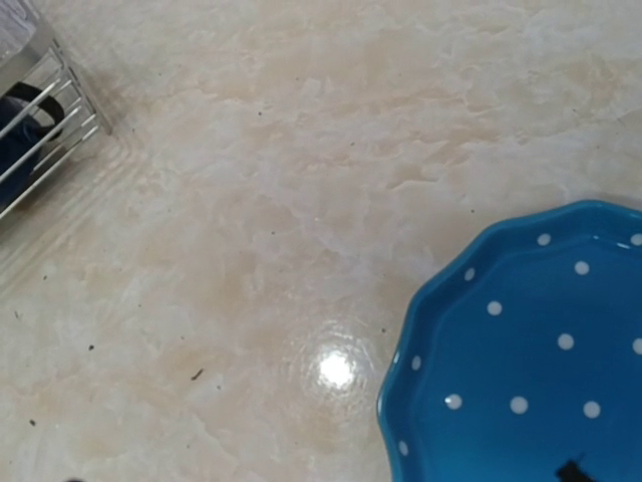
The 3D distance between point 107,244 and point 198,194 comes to 6.9 cm.
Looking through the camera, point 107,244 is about 32.2 cm away.
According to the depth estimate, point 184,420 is 26.0 cm from the camera.
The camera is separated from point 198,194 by 32.0 cm.
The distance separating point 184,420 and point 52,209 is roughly 19.2 cm.
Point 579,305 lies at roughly 22.5 cm from the camera.
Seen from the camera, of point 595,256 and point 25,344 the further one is point 25,344.
